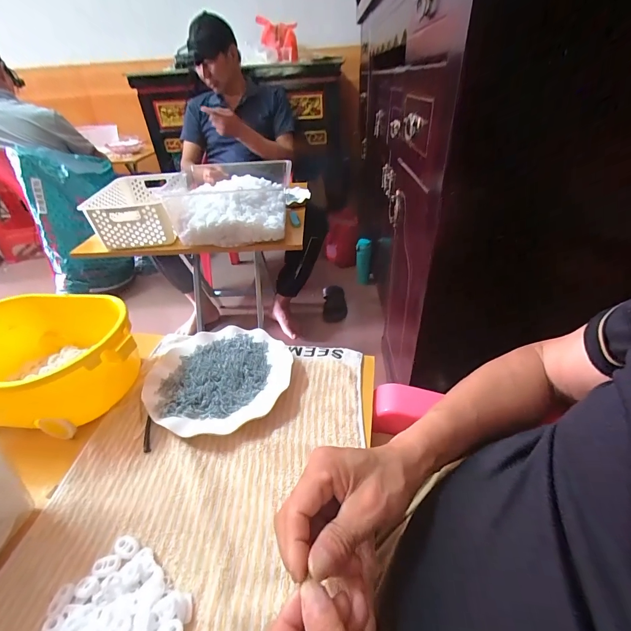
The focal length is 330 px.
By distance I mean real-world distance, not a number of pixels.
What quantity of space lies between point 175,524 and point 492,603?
0.267 m

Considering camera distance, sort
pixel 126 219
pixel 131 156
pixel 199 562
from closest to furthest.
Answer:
pixel 199 562 → pixel 126 219 → pixel 131 156

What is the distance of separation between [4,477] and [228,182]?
856 millimetres

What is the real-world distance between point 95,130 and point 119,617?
8.925 ft

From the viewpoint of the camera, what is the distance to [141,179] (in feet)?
3.243

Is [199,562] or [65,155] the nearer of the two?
[199,562]

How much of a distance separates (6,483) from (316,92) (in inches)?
68.74

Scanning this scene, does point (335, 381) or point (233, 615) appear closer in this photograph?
point (233, 615)

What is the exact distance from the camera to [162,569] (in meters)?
0.280

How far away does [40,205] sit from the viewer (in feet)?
4.267

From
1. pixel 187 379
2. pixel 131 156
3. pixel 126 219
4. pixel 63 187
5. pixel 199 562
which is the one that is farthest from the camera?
pixel 131 156

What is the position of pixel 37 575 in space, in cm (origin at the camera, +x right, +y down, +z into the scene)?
(-24.2, 22.6, 28.5)

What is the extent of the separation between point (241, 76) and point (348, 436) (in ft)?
4.972

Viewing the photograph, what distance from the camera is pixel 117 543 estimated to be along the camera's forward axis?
0.294 m

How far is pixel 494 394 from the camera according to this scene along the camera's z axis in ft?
1.138

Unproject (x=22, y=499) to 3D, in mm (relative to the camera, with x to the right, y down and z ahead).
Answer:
(-274, 172, 306)

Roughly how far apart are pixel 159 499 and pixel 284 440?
136 mm

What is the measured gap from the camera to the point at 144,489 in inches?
13.25

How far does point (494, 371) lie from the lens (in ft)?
1.199

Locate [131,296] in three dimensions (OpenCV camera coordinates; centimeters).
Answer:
(-91.9, -9.4, 163.4)

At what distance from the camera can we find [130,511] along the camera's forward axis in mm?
320

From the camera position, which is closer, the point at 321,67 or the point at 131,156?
the point at 321,67

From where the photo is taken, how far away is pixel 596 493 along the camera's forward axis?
18.5 centimetres
